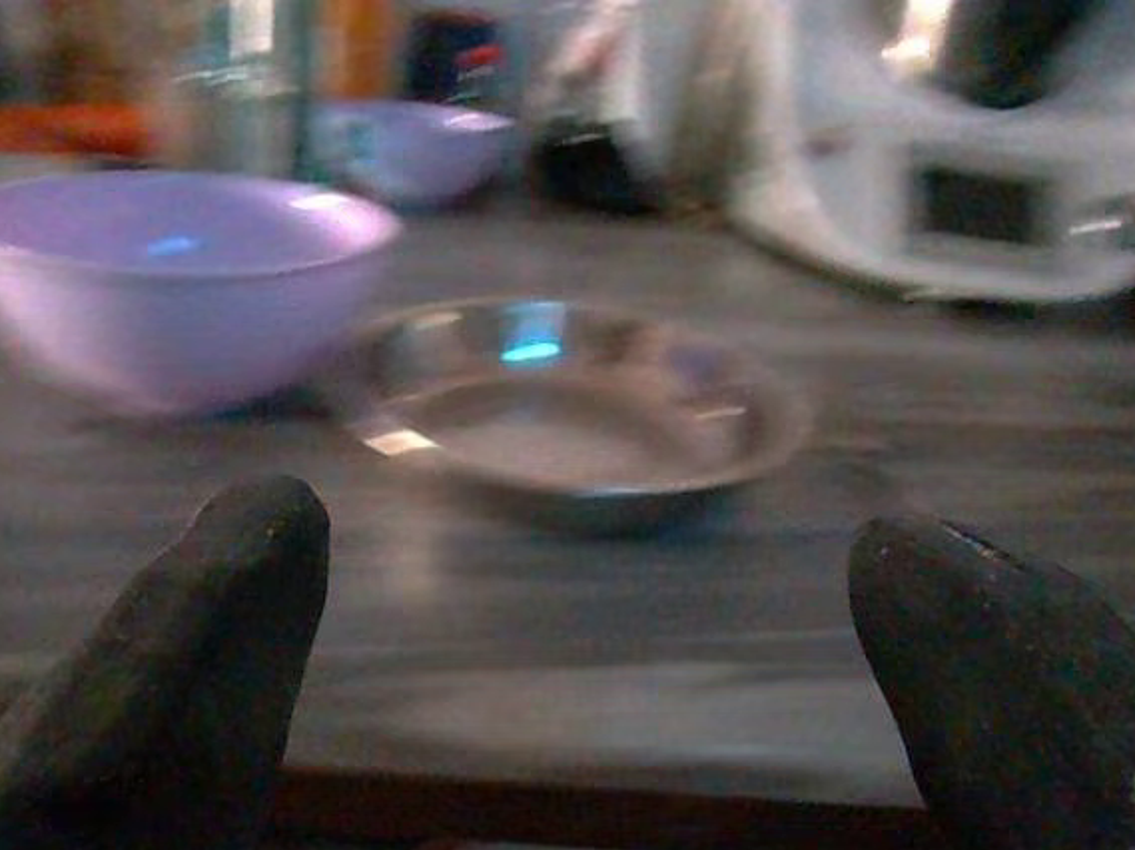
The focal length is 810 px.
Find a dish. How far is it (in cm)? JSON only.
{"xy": [599, 420], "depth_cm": 30.3}
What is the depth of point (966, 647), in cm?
7.8
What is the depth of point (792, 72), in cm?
54.3
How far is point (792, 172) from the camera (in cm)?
52.8
